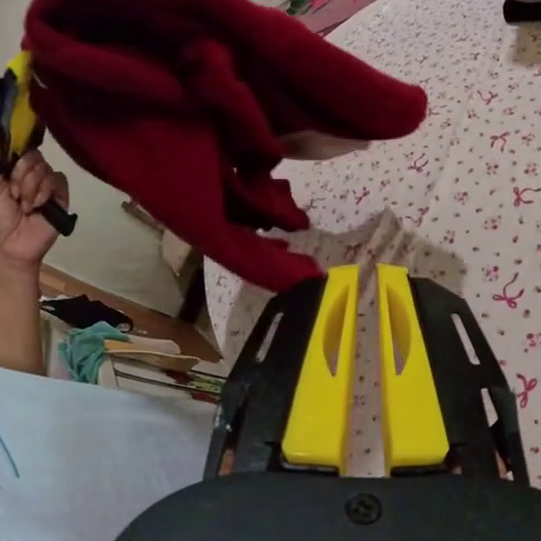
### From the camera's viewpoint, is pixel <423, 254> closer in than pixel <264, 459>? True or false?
false

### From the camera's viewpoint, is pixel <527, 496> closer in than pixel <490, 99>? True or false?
true

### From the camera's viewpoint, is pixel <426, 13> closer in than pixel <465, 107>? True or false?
false

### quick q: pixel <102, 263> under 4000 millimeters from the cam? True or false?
true

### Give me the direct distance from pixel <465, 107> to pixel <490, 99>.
Approximately 39 millimeters.

